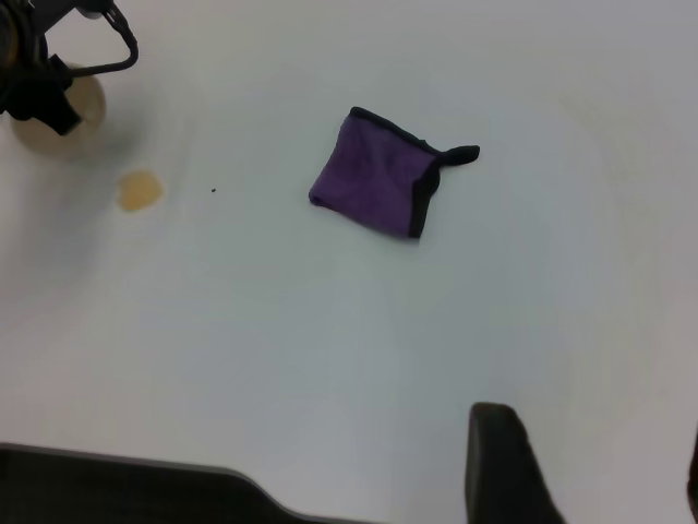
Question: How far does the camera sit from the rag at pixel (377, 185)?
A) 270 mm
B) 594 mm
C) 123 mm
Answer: B) 594 mm

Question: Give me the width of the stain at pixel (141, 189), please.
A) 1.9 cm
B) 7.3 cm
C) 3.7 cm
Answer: C) 3.7 cm

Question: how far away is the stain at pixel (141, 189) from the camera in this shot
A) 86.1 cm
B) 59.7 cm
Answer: B) 59.7 cm

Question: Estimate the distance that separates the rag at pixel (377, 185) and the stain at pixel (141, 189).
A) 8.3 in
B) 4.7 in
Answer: A) 8.3 in

